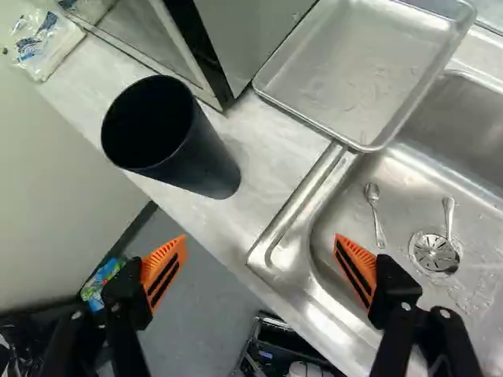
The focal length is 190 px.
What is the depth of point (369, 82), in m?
0.309
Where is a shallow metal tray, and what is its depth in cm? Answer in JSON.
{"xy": [360, 60], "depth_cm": 32.1}
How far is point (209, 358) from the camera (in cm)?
109.1
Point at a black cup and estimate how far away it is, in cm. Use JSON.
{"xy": [158, 135], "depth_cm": 21.2}
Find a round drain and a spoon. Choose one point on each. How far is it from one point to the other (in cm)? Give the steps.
Round drain: pixel (434, 254), depth ≈ 43.2 cm
Spoon: pixel (371, 188), depth ≈ 46.7 cm
Offset across the image ≈ 20.2 cm
Depth offset = 46.7 - 43.2 = 3.5 cm
Distance = √(offset across the image² + depth offset²) = √(20.2² + 3.5²) = 20.5 cm
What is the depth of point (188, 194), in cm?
34.0
